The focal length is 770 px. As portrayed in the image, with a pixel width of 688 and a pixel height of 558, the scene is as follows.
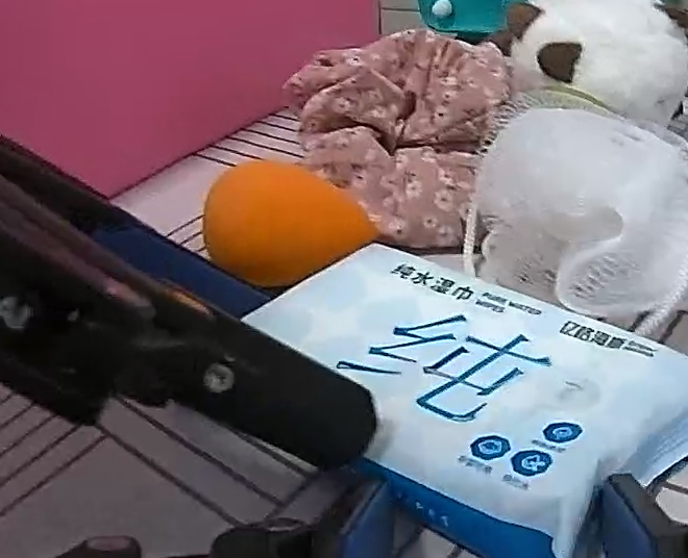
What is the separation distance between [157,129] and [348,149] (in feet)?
0.35

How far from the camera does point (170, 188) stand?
330 millimetres

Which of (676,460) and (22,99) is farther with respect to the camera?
(22,99)

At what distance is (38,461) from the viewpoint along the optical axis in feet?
0.64

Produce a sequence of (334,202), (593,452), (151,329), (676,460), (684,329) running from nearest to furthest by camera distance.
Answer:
(151,329)
(593,452)
(676,460)
(684,329)
(334,202)

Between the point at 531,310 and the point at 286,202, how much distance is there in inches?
3.44

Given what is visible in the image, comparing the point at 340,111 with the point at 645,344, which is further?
the point at 340,111

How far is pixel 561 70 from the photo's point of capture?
0.30 metres

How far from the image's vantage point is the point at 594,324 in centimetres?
18.2

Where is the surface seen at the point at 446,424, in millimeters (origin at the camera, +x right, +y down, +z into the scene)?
(21, 30, 157)

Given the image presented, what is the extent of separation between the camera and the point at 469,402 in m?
0.16

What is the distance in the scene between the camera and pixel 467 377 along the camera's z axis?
16.3 centimetres

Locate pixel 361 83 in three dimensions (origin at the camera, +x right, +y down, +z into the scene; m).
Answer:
(0.005, -0.073, 0.286)

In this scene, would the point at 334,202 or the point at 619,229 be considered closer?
the point at 619,229

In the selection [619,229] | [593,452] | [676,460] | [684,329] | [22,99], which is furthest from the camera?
[22,99]

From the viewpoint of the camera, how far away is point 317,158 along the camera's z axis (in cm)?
27.4

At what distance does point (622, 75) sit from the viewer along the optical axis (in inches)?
11.41

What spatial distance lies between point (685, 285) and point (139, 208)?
0.717 ft

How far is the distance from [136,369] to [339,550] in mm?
40

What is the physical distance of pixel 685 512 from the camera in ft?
0.50

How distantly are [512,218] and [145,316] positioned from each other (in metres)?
0.14

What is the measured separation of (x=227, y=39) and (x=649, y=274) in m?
0.24

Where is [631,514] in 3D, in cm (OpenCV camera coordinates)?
(4.5, 3.8, 11.4)
